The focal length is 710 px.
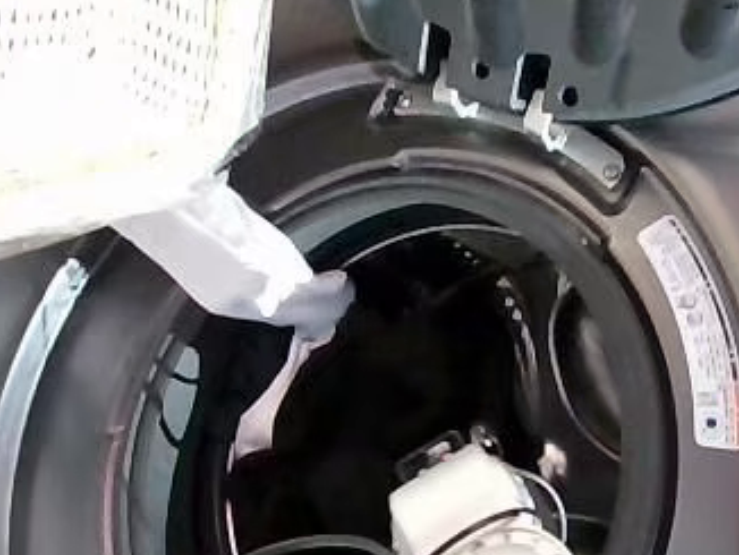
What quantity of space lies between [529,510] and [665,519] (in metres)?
0.062

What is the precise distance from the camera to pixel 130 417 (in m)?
0.461

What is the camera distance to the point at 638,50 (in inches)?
12.99

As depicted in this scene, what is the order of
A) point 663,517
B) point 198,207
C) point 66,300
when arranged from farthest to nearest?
point 66,300 > point 198,207 > point 663,517

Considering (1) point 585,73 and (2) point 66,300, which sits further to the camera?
(2) point 66,300

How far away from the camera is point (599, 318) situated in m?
0.361

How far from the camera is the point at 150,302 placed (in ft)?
1.555

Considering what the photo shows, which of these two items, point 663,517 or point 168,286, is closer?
point 663,517

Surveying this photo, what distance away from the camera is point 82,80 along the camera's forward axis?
350 millimetres

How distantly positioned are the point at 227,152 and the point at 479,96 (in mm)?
136

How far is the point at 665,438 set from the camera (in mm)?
321

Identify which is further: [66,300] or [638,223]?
[66,300]

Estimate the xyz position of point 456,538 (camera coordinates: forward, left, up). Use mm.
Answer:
(305, -38, -110)

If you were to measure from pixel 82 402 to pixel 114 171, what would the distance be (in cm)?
18.7

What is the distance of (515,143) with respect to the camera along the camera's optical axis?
0.404m

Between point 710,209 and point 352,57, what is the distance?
0.247 m

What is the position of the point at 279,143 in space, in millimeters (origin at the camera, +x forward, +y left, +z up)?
(474, 55, 87)

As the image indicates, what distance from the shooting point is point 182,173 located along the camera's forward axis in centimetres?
35.4

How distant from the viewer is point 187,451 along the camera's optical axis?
18.79 inches

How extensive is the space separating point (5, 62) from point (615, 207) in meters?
0.288

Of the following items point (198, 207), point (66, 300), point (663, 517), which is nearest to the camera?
point (663, 517)

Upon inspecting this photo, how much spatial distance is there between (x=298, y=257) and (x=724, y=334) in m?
0.259

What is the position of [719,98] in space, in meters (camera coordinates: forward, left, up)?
(0.329, -0.174, 0.090)
